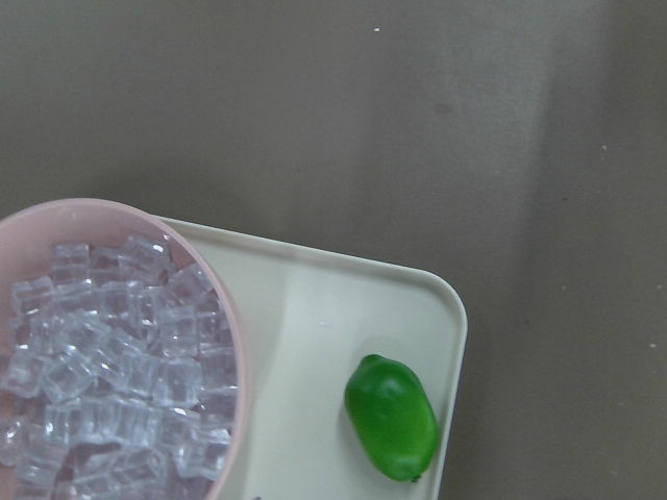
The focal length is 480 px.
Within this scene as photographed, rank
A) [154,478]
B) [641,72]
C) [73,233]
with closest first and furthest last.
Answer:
[154,478]
[73,233]
[641,72]

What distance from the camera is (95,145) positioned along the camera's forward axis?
0.388m

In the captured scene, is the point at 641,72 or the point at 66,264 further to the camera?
the point at 641,72

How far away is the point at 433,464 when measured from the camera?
303mm

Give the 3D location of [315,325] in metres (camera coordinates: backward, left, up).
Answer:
(-0.334, 0.014, -0.053)

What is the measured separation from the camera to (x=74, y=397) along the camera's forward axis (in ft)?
0.932

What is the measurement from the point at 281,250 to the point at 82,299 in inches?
5.14

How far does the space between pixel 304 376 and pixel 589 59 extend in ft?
0.971

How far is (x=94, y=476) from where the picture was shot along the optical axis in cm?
27.6

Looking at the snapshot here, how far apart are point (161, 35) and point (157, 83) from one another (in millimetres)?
43

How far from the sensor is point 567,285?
0.314 metres

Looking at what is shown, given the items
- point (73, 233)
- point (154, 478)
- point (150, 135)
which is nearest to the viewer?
point (154, 478)

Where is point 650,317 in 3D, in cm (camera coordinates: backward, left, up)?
(-30.3, -19.9, -4.3)

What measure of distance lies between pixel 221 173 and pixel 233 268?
7.4cm

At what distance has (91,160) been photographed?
38.6cm

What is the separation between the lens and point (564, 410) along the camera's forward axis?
0.991 feet

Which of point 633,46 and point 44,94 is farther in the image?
point 44,94

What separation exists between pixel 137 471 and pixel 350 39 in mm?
326

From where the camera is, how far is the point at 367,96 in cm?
35.8

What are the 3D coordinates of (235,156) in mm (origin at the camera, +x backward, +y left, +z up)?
(-367, 76, 70)

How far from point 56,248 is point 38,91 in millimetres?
183

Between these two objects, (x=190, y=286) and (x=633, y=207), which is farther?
(x=633, y=207)

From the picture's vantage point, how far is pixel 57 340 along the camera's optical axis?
295 millimetres
